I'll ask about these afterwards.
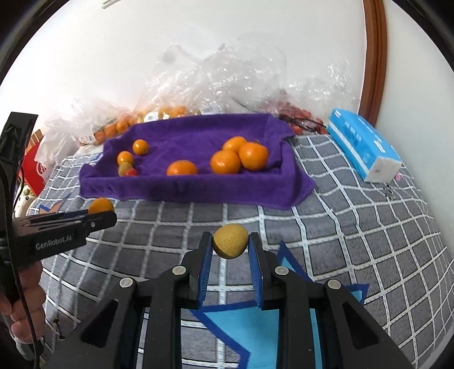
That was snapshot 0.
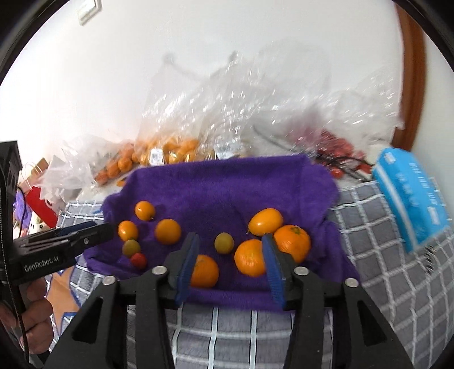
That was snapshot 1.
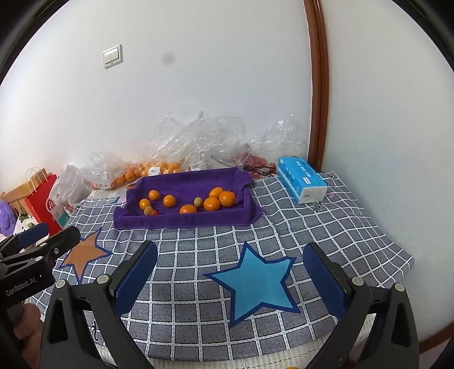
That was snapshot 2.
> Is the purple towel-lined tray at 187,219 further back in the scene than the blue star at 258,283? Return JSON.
{"result": true}
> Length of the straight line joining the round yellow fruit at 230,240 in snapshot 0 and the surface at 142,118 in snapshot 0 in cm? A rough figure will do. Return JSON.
{"result_cm": 47}
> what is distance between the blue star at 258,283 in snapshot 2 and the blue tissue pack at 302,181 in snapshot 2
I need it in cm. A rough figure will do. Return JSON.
{"result_cm": 27}
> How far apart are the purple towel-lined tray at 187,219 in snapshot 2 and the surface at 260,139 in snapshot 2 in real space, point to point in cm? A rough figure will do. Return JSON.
{"result_cm": 41}
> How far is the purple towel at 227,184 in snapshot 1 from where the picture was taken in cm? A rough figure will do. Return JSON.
{"result_cm": 29}
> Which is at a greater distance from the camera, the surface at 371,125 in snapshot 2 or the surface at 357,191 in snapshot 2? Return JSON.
{"result": "surface at 357,191 in snapshot 2"}
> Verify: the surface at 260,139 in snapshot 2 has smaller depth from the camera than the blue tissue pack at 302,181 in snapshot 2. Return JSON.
{"result": false}
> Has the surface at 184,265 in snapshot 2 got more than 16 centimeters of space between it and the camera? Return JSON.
{"result": true}
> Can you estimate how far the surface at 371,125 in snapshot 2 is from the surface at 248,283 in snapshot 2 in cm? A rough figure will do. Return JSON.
{"result_cm": 53}
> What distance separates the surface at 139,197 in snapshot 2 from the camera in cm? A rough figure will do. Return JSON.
{"result_cm": 48}
